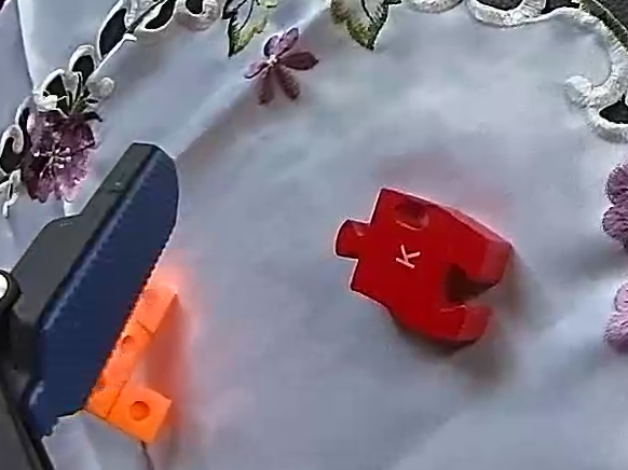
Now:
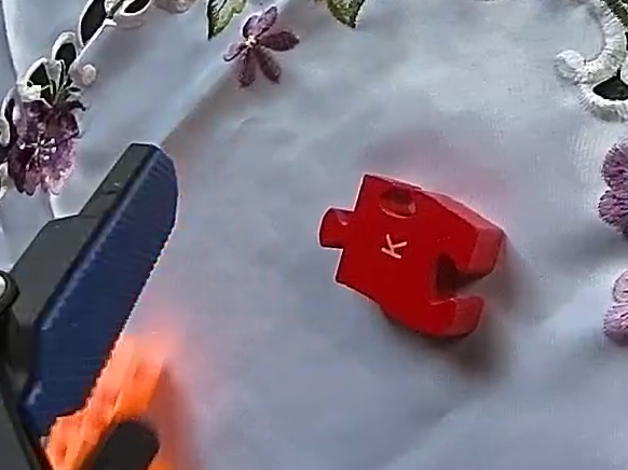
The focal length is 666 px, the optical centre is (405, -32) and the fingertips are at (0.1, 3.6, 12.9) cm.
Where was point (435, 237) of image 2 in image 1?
[447, 248]
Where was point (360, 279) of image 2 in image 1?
[374, 287]
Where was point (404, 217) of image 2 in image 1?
[417, 229]
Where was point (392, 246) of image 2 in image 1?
[406, 256]
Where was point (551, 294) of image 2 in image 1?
[555, 304]
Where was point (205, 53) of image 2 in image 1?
[225, 70]
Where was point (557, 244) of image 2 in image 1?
[561, 257]
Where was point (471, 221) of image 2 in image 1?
[481, 234]
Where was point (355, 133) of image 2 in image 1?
[367, 150]
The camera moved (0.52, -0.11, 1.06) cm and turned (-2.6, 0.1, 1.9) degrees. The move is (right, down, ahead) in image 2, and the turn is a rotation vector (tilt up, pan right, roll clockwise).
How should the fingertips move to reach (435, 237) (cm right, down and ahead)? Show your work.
Same point in image 1: (447, 248)
Lens distortion: too large to triangulate
Depth ≈ 14.9 cm
Right of the camera ≈ 0.7 cm
Down from the camera ≈ 6.4 cm
Offset = (right, down, depth) - fingertips = (0.7, 6.4, 14.9) - (0.1, 3.6, 12.9) = (0.6, 2.8, 2.0) cm
Is that point where the fingertips would close? no
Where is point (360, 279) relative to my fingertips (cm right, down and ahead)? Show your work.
Same point in image 1: (374, 287)
Lens distortion: too large to triangulate
Depth ≈ 15.4 cm
Right of the camera ≈ -1.1 cm
Down from the camera ≈ 7.8 cm
Offset = (right, down, depth) - fingertips = (-1.1, 7.8, 15.4) - (0.1, 3.6, 12.9) = (-1.2, 4.2, 2.5) cm
Is that point where the fingertips would close? no
